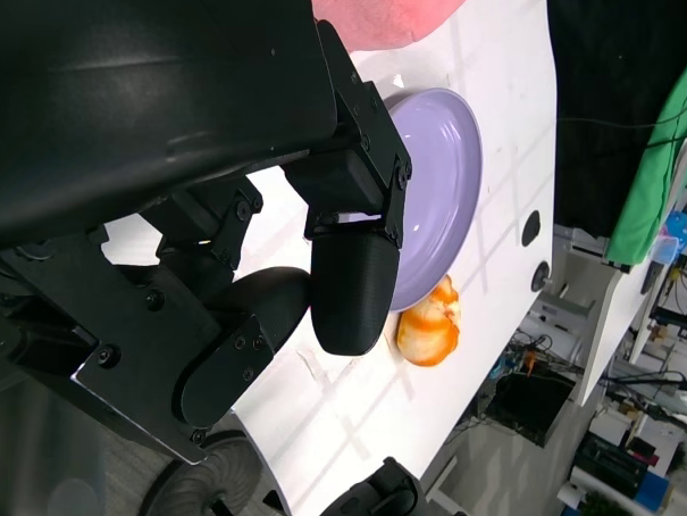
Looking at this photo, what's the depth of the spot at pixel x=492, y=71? About 0.46 m.
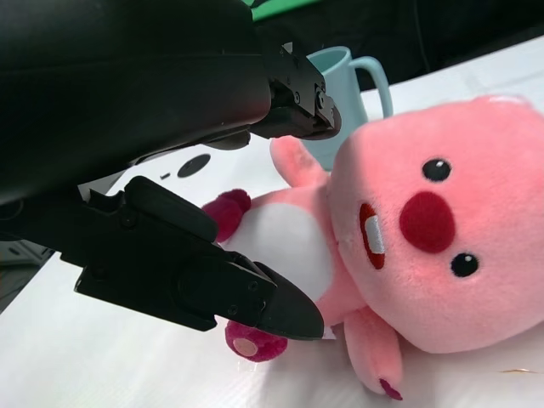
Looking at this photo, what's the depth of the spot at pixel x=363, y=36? About 0.62 m.
